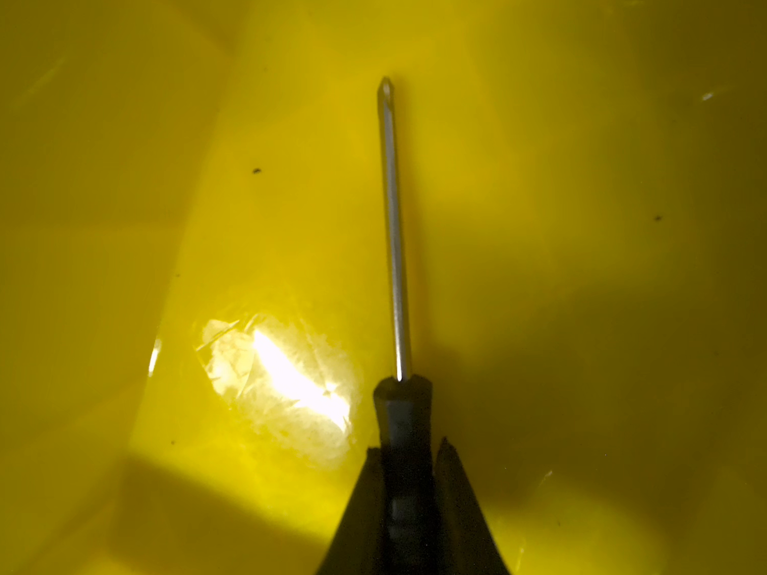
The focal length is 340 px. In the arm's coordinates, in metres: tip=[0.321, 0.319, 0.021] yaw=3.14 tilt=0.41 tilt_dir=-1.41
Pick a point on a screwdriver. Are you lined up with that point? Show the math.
Screwdriver: at (404, 409)
Going straight down, the gripper lands at: (421, 473)
Error right in the image ~ -0.004 m
Error up in the image ~ 0.022 m
Image right, in the arm's axes = (cos(yaw), sin(yaw)) = (cos(3.14), sin(3.14)) = (-1.000, 0.002)
Image up, in the arm's axes = (-sin(yaw), cos(yaw)) = (-0.002, -1.000)
Move = error right * image right + error up * image up = -0.004 * (-1.000, 0.002) + 0.022 * (-0.002, -1.000) = (0.004, -0.022) m
Goal = tip + move = (0.321, 0.319) + (0.004, -0.022) = (0.325, 0.297) m
Distance to move = sqrt(0.004**2 + (-0.022)**2) = 0.022 m
Lined up (within 0.02 m)? 0.022 >= 0.02, so no
